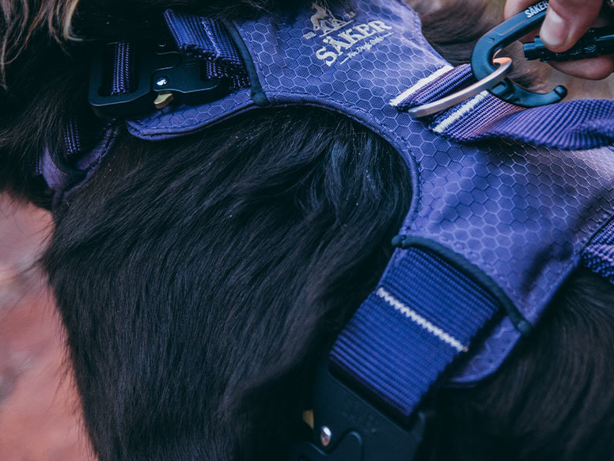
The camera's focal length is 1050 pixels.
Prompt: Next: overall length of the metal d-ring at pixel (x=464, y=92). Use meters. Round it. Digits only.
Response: 0.04

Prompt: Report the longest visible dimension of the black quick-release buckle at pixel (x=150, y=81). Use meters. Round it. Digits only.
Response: 0.06

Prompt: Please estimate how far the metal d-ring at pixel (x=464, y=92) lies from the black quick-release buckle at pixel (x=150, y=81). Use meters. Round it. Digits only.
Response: 0.13

